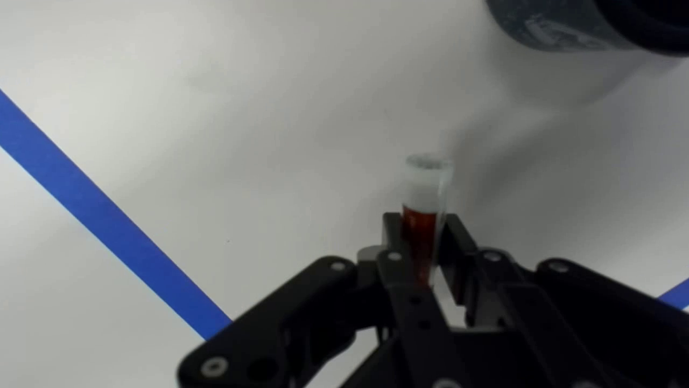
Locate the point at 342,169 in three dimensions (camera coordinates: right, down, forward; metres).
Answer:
(-0.003, -0.016, 0.239)

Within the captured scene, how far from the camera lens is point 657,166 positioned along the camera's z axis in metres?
0.259

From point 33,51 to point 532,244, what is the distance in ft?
1.026

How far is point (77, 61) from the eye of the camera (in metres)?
0.208

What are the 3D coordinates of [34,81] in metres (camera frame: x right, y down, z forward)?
(-0.165, -0.060, 0.208)

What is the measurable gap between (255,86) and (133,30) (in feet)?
0.218

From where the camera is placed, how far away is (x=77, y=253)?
0.784ft

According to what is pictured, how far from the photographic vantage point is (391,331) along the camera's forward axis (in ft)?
0.308

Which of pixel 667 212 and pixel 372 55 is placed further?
pixel 667 212

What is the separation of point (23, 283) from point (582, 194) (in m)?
0.357

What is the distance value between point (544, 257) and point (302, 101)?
0.192 meters

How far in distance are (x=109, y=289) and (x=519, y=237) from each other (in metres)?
0.267

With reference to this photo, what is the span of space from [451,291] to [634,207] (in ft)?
0.648

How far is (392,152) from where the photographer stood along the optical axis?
23.9 cm

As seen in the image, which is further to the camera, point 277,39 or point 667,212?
point 667,212

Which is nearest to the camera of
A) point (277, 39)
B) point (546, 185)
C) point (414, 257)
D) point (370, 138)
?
point (414, 257)

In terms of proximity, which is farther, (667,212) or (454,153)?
(667,212)

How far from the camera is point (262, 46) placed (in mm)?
214

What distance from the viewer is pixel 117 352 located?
263 mm

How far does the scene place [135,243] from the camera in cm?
24.1

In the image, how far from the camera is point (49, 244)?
0.774 feet

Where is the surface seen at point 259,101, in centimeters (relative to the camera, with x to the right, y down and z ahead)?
(-4.9, -5.3, 22.3)

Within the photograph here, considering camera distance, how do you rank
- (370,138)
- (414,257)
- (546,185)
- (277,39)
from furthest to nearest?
(546,185) → (370,138) → (277,39) → (414,257)
